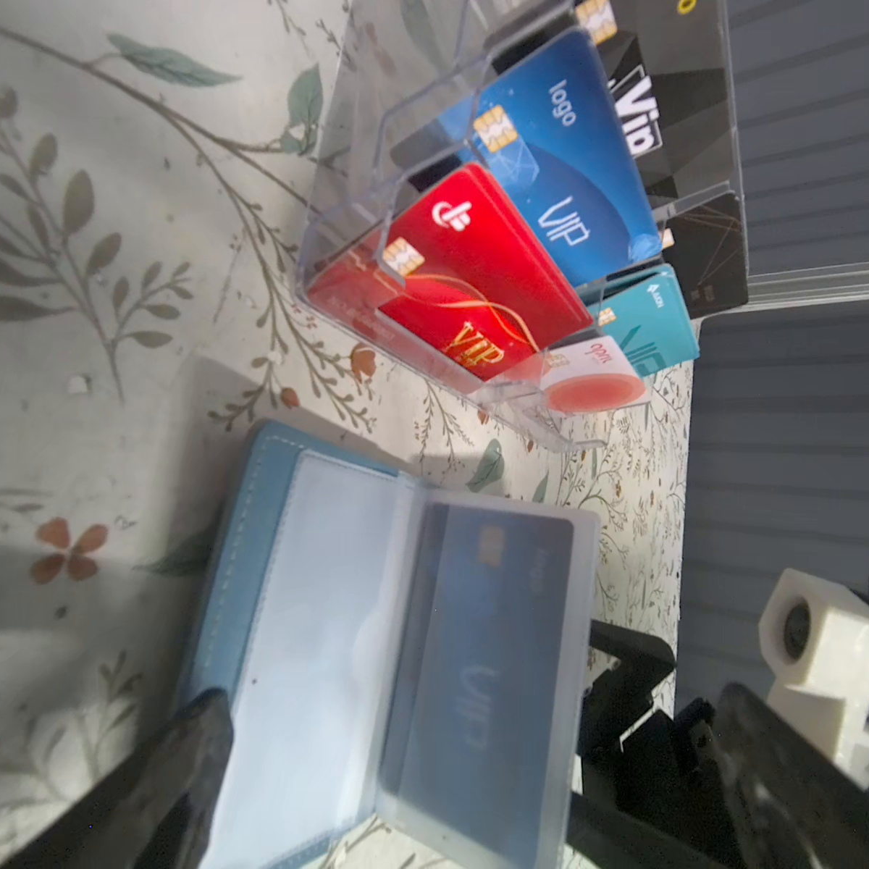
- If this photo were rotated 180 degrees, which would then sit nearer the bottom edge, the red card at pixel (x=487, y=300) or the blue credit card at pixel (x=550, y=137)?
= the blue credit card
- If you index the photo as a matrix with rows counted from the top, does the blue credit card at pixel (x=550, y=137) sit in a later row than the red card at pixel (x=487, y=300)?
= no
